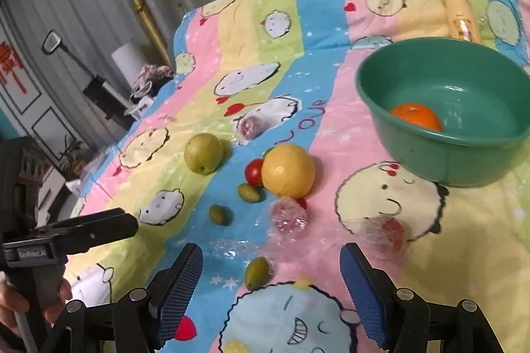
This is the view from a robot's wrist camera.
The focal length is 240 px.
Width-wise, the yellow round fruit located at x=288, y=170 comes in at 0.052 metres.
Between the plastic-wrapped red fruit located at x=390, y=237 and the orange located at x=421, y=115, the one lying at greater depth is the orange.
